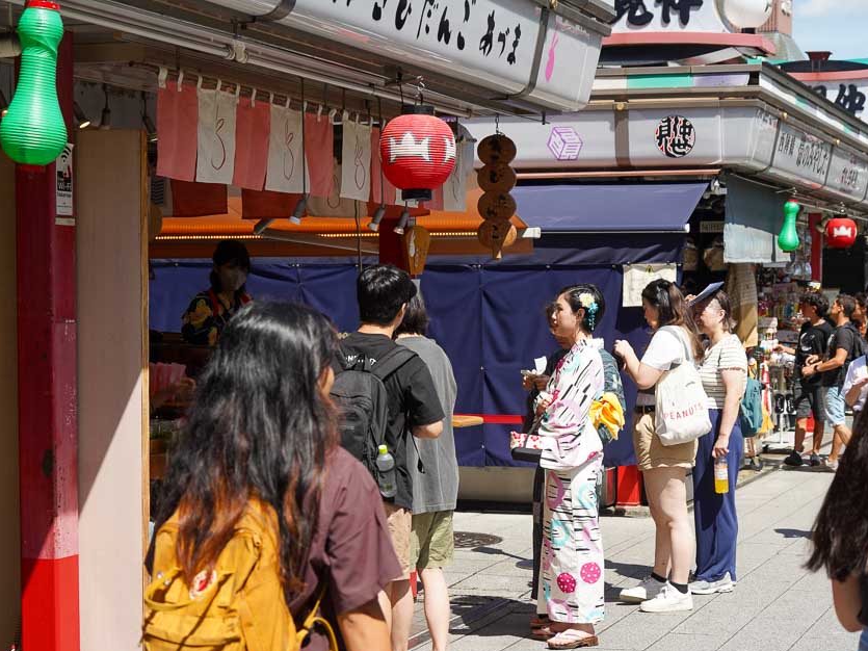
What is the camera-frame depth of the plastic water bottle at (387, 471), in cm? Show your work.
Edges: (383, 443), (388, 499)
Real size across the line of sight ≈ 23.5 cm
Size in pixels = sqrt((388 - 383)^2 + (499 - 443)^2) = 56 px
Focal length ≈ 1320 px
Distance from the camera = focal length * real size / size in pixels = 1320 * 23.5 / 56 = 553.9 cm
